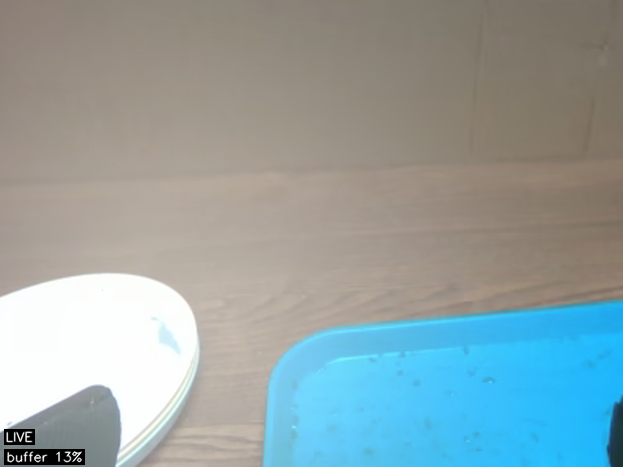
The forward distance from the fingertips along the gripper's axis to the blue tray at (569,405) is 15.0 cm.
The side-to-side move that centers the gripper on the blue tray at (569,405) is 11.9 cm to the right.
